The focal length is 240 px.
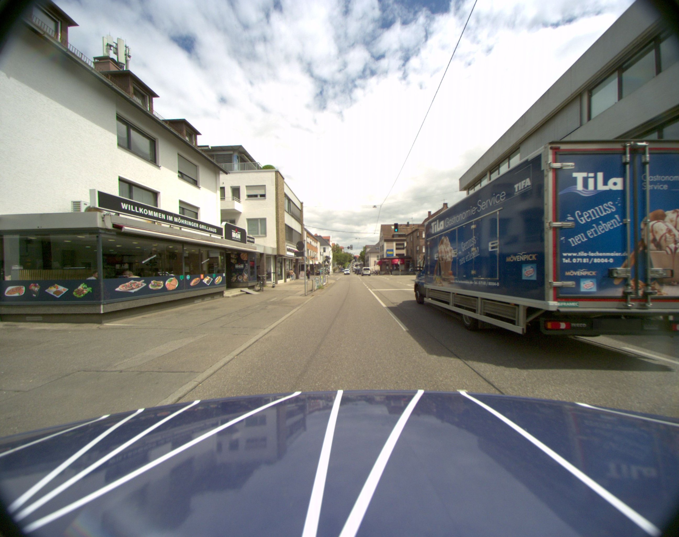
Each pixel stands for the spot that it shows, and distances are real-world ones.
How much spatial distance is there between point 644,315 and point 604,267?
21.6 inches

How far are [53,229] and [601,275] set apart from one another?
11274mm

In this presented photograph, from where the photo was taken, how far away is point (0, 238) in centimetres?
658

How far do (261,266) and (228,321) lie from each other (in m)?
12.9

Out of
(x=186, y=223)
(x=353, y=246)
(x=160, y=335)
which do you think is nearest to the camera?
(x=160, y=335)

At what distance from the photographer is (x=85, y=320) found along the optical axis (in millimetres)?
6572

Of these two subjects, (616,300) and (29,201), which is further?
(29,201)

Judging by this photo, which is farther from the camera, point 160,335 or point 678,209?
point 160,335

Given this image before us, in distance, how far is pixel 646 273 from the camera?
95.3 inches

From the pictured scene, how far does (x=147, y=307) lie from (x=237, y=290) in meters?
7.46

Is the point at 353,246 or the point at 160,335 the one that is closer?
the point at 160,335

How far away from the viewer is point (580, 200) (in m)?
2.83

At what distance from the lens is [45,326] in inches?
262

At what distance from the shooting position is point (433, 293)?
7.58m

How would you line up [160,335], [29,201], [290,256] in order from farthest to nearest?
[290,256], [29,201], [160,335]

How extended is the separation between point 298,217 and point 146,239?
1021 inches

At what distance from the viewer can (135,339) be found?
582 centimetres

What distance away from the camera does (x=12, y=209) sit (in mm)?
6860

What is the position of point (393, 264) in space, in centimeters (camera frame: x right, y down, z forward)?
(1231, -165, 5596)

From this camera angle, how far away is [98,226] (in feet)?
21.2

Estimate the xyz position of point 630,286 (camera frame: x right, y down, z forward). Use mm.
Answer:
(2914, 154, 2403)

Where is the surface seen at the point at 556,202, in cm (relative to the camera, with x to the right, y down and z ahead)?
(285, -90, 315)

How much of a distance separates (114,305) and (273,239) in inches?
638
